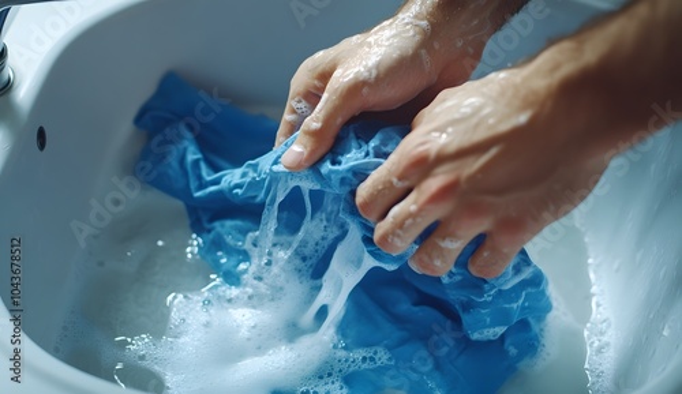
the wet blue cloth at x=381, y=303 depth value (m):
0.976
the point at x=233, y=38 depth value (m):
1.154
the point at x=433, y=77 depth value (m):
0.936
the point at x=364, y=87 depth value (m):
0.892
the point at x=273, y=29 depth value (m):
1.157
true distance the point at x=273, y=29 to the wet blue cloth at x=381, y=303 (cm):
31.8
